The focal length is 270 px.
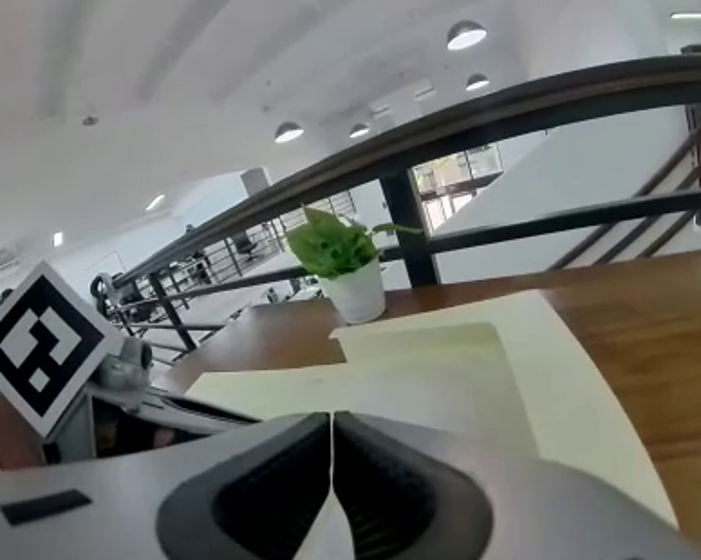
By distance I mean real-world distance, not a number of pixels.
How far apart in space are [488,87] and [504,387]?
656.7cm

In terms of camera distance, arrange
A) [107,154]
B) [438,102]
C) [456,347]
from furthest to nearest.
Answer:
1. [438,102]
2. [107,154]
3. [456,347]

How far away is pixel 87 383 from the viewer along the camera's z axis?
96 mm

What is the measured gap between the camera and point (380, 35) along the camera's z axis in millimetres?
3659

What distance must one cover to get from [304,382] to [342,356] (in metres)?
0.06

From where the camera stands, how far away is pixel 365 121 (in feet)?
19.80

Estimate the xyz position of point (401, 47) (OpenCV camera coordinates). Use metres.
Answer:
(1.009, -4.245, 4.104)

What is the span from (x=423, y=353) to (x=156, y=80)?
478.8 centimetres

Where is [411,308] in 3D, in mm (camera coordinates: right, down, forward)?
(101, 47, 452)

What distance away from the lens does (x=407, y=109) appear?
17.999ft

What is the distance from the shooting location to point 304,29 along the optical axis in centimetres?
312.7

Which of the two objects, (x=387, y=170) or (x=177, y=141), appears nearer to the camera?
(x=387, y=170)

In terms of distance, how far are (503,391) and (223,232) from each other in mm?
814

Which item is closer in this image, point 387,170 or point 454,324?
point 454,324

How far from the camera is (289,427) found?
0.284 ft

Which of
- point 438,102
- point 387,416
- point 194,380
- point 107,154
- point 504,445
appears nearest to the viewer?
point 504,445

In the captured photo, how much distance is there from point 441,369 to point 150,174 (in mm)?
4734

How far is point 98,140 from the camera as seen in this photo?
267.2 centimetres

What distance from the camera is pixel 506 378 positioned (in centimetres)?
22.8

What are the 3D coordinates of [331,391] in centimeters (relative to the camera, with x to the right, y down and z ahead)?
(-2.2, 13.4, 31.3)

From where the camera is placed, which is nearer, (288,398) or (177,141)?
(288,398)

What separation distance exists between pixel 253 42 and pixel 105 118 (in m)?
2.40

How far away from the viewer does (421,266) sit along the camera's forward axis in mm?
555
